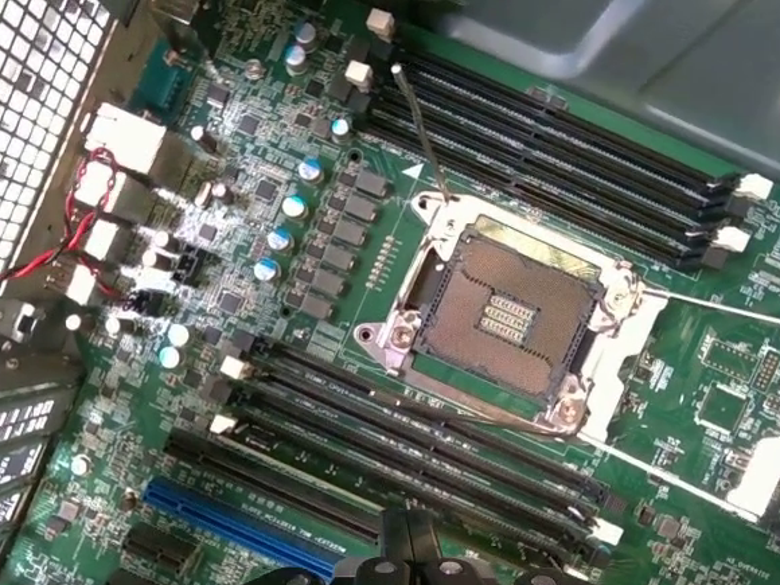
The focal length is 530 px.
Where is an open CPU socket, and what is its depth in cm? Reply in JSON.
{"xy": [509, 320], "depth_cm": 20.6}
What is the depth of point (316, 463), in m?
0.207
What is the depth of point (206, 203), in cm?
20.7
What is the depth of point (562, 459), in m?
0.206
